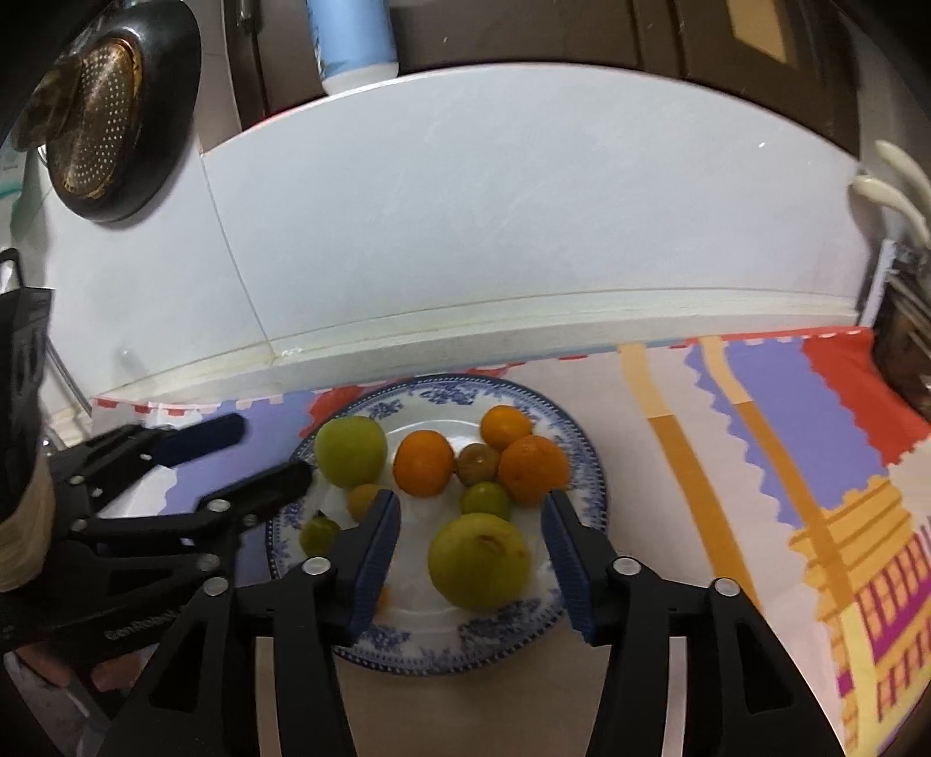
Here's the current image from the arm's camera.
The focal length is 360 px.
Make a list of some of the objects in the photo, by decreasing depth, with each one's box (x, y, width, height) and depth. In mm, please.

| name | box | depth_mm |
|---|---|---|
| orange fruit | [480, 405, 53, 46] | 223 |
| yellow-green round fruit | [314, 416, 73, 73] | 208 |
| orange fruit | [393, 430, 63, 67] | 202 |
| yellow-green round fruit | [346, 483, 38, 40] | 200 |
| orange fruit | [498, 435, 73, 71] | 190 |
| yellow-green round fruit | [460, 482, 52, 39] | 188 |
| yellow-green round fruit | [300, 512, 41, 46] | 174 |
| blue and white plate | [266, 374, 341, 302] | 150 |
| yellow-green round fruit | [428, 513, 103, 98] | 140 |

